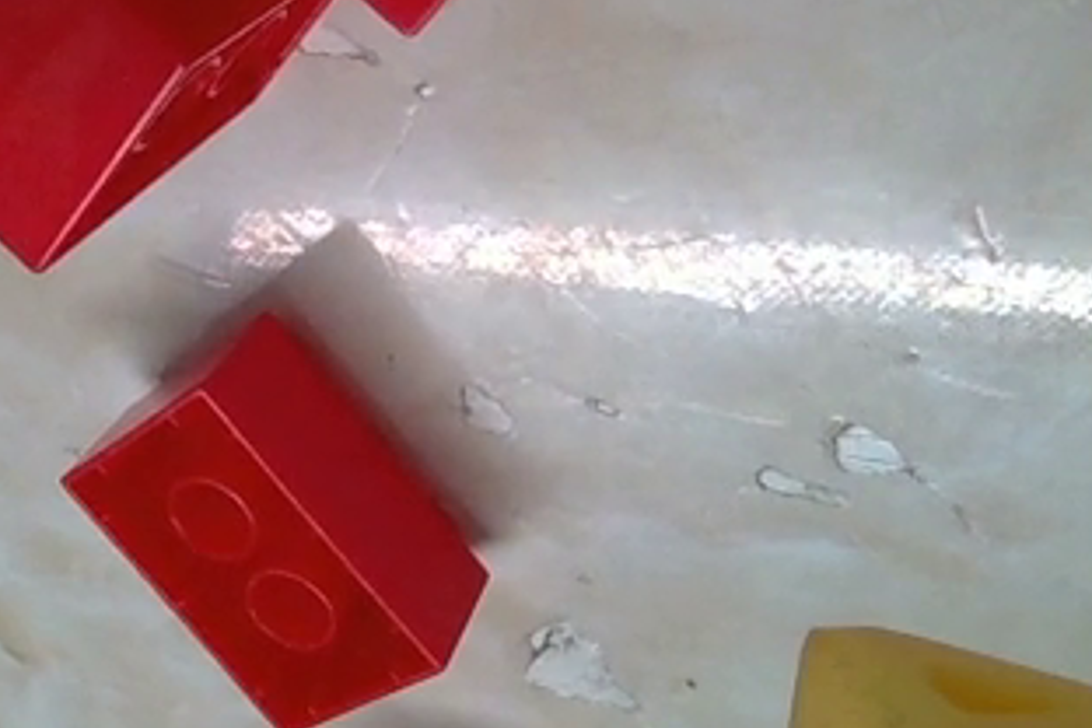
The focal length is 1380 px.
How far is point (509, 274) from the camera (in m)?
0.17
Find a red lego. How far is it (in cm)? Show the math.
Pixel: (257, 491)
Edges: (166, 389), (419, 679)
Span in the image = √((419 - 166)² + (679 - 389)²) = 385 px
Real span ≈ 4.9 cm
Distance = focal length × real span / span in the image = 1380 × 4.9 / 385 = 17.6 cm
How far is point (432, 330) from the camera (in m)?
0.18
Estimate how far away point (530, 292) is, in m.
0.17
